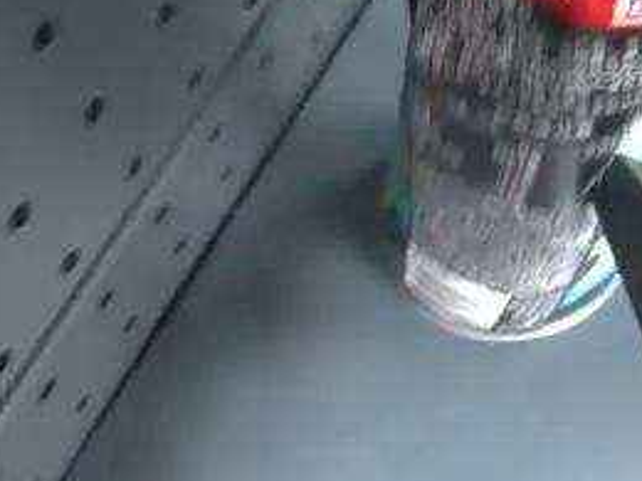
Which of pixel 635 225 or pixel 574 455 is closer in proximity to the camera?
pixel 635 225

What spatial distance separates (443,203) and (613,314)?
98 millimetres

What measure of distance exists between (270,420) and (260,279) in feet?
0.131

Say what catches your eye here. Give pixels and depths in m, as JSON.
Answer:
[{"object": "can", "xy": [512, 191], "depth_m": 0.136}]

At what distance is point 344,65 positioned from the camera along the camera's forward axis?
0.258m

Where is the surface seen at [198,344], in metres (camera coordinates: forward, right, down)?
(0.226, -0.035, 0.029)

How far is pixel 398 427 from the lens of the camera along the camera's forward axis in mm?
218

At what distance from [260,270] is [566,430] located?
0.091 m

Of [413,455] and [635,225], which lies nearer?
[635,225]

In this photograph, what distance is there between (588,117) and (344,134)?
0.448ft

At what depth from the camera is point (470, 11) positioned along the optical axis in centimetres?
11.1

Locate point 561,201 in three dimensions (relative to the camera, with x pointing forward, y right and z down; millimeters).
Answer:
(136, 38, -6)

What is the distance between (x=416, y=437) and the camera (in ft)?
0.710

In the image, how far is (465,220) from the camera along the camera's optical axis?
14.9 cm

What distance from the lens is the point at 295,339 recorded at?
0.226 m

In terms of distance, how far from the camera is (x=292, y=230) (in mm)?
238

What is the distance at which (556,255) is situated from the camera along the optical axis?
152 millimetres
